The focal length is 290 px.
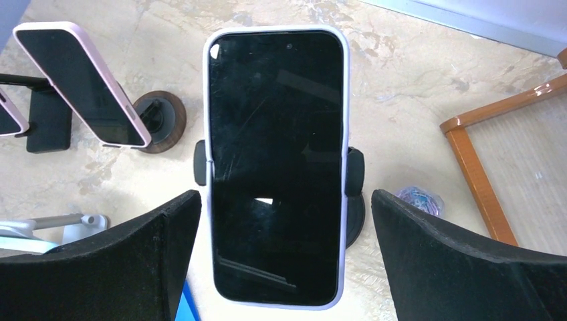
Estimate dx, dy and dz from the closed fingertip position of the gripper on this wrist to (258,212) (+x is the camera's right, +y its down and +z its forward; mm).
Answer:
(-15, 10, 5)

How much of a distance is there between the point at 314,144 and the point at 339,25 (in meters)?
0.315

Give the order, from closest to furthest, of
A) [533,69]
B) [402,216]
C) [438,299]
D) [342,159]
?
[438,299] → [402,216] → [342,159] → [533,69]

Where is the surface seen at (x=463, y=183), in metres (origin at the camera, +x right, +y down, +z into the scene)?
(0.205, 0.021, 0.340)

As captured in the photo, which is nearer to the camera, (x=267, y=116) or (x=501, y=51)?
(x=267, y=116)

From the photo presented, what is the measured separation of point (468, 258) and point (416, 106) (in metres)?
0.329

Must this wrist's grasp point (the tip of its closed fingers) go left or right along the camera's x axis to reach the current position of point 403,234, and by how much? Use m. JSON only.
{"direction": "right", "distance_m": 0.045}

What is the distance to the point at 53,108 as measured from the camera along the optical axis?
1.470 feet

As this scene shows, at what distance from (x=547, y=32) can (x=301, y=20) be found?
12.06 inches

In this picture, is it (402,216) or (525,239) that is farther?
(525,239)

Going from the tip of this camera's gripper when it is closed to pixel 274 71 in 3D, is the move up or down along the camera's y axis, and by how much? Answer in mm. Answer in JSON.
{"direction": "up", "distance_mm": 62}

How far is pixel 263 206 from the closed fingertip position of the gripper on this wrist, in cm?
1.4

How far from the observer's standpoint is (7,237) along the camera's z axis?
302mm

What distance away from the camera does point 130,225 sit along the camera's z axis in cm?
9.7

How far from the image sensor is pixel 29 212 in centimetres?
43.4

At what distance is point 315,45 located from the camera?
0.142m

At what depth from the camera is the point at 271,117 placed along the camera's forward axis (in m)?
0.148

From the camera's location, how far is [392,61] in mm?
377

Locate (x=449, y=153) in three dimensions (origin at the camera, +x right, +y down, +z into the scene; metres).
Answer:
(0.194, -0.014, 0.348)

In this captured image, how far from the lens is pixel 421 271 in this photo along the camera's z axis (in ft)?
0.311

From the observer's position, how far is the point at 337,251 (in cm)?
15.3

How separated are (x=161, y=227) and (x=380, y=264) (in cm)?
29.9

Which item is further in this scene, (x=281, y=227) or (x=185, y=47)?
(x=185, y=47)

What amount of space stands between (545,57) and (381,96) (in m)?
0.198

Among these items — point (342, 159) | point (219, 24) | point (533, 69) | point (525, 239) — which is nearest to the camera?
point (342, 159)

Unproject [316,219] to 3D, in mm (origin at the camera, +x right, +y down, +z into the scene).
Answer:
(14, 28, 152)

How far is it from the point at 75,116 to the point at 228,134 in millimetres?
428
